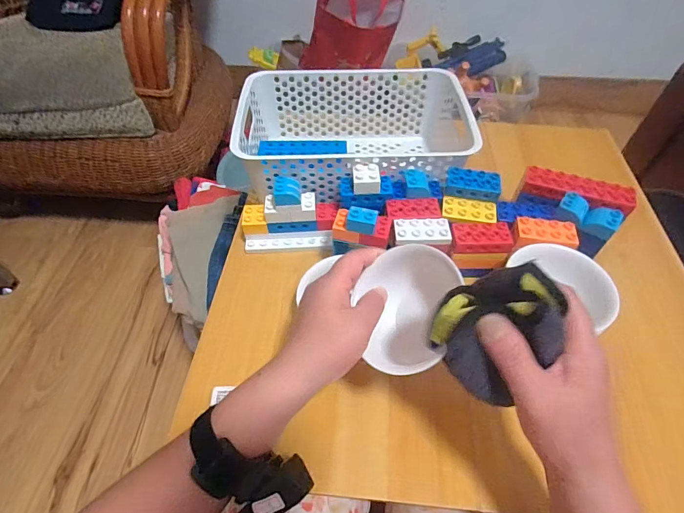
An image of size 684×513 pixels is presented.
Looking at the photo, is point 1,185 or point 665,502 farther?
point 1,185

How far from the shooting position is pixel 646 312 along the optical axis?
46.3cm

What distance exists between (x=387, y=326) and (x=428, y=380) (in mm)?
96

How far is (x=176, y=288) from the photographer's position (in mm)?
689

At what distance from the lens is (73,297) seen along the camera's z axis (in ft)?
3.419

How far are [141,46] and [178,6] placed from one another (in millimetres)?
226

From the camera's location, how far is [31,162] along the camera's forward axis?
3.168 ft

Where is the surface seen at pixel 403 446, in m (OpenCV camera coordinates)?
(0.059, 0.183, 0.375)

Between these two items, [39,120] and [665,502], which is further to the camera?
[39,120]

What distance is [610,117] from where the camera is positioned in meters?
1.450

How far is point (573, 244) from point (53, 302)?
119.0cm

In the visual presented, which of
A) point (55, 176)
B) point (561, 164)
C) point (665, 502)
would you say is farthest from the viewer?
point (55, 176)

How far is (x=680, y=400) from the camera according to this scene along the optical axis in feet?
1.321

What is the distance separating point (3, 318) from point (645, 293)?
1.339 metres

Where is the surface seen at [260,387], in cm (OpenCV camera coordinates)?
(-6.4, 10.3, 30.7)

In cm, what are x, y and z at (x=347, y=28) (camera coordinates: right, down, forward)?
(1.6, -65.2, 111.4)

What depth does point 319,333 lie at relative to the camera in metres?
0.312

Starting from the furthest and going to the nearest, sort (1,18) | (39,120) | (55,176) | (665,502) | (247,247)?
(1,18) > (55,176) > (39,120) > (247,247) > (665,502)

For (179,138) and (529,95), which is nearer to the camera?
(179,138)

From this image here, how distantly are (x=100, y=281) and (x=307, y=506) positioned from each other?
36.83 inches

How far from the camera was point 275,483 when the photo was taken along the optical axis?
1.010 feet

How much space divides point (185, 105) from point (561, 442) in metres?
1.070

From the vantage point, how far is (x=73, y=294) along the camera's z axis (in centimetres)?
104.7
